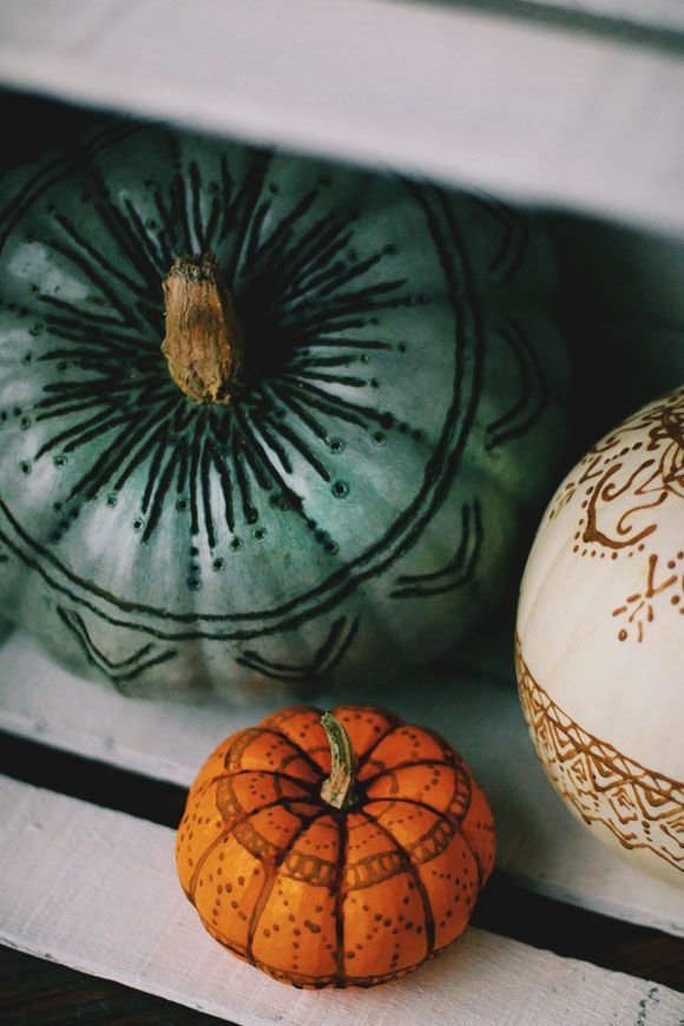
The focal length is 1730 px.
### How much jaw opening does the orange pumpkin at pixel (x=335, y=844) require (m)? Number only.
0.088

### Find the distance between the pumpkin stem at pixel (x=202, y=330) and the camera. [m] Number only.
0.499

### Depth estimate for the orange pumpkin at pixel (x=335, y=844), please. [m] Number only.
0.478

